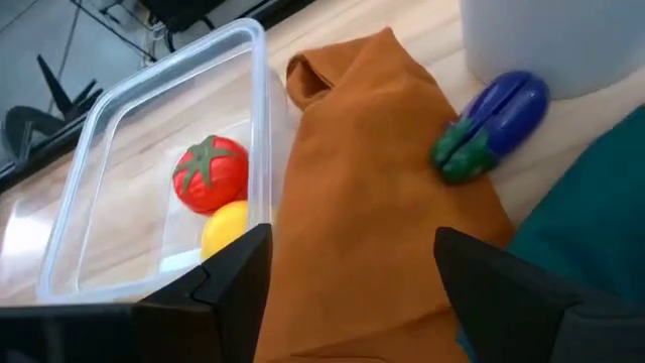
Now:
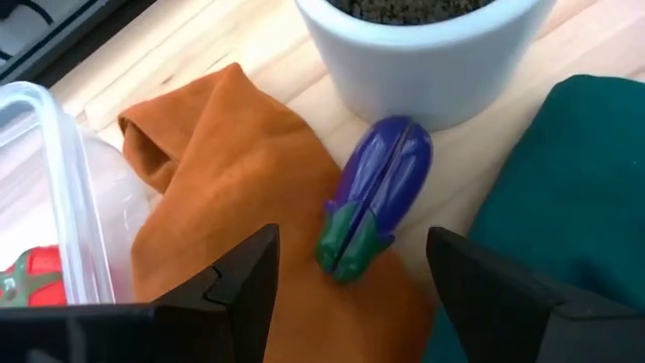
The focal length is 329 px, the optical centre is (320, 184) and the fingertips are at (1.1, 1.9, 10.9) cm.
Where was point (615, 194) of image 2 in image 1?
out of view
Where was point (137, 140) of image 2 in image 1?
[301, 75]
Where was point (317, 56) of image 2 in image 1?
[458, 33]
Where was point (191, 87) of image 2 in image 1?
[351, 43]
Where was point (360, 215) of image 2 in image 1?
[474, 131]
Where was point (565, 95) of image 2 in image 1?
out of view
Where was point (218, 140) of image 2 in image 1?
[367, 72]
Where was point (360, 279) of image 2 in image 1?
[463, 187]
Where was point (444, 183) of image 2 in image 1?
[553, 142]
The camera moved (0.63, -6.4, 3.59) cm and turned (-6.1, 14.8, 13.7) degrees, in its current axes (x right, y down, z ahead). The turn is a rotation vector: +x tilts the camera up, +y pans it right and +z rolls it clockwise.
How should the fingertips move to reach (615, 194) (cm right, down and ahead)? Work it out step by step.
Match in image 1: out of view, so can't triangulate
Depth: about 11.2 cm
Right of the camera: about 10.2 cm
Down from the camera: about 0.3 cm
Offset = (right, down, depth) - fingertips = (10.2, 0.3, 11.2) - (1.1, 1.9, 10.9) = (9.1, -1.6, 0.3) cm
Between the fingers? no
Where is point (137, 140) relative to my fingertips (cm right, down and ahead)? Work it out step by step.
Match in image 1: (301, 75)
Lens distortion: small
With the camera's turn undone = (301, 75) rotated by (6.1, -14.8, -13.7) degrees = (177, 46)
Shift in y = 46 - 140 = -94 px
Pixels from centre = 46 - 184 = -138 px
Depth = (focal length * move down - pixels from centre * move ahead) / shift = (329 * (-6.4) - (-138) * 3.59) / (-94) = (-2105.6 - (-495.42)) / (-94) = -1610.18 / (-94) = 17.1 cm
Right of the camera = (x - centre x) * depth / focal length = (137 - 320) * 17.1 / 329 = -9.5 cm
Down from the camera = (y - centre y) * depth / focal length = (140 - 184) * 17.1 / 329 = -2.3 cm
Offset = (right, down, depth) - fingertips = (-9.5, -2.3, 17.1) - (1.1, 1.9, 10.9) = (-10.6, -4.2, 6.2) cm
Between the fingers? no
